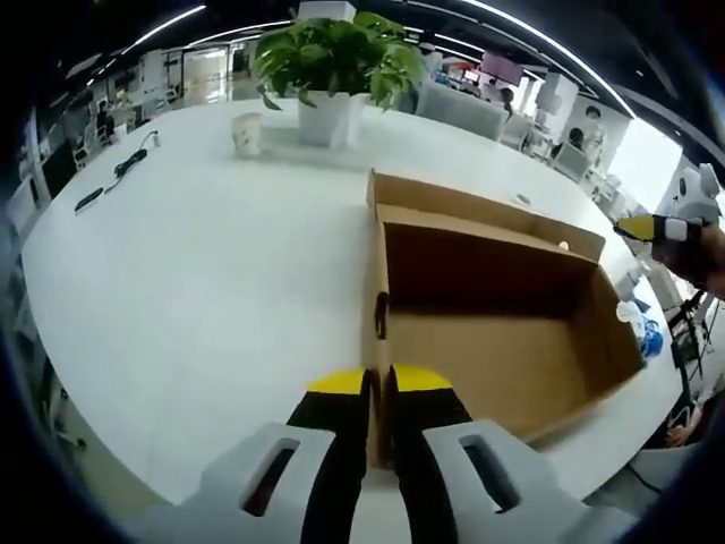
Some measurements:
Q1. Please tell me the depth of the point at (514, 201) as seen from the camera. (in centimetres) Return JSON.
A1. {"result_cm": 45.9}

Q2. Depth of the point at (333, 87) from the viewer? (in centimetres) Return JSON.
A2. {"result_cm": 34.3}

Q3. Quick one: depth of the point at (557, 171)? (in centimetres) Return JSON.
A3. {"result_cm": 196.3}

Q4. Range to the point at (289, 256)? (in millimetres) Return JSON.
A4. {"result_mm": 250}

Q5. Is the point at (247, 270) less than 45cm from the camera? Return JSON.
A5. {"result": true}

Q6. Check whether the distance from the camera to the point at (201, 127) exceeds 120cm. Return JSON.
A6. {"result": false}

